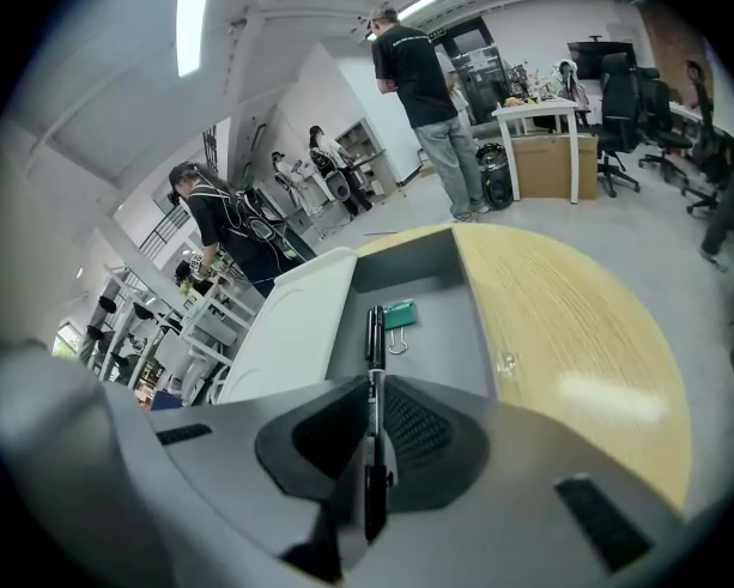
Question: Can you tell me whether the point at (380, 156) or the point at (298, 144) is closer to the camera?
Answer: point at (380, 156)

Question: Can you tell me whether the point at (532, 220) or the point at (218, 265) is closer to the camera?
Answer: point at (532, 220)

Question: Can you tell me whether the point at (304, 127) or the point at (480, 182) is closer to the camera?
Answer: point at (480, 182)

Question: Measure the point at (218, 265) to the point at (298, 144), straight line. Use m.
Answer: 3.29

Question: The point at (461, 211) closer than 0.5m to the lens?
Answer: No

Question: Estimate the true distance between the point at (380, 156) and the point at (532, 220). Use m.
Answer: 2.49

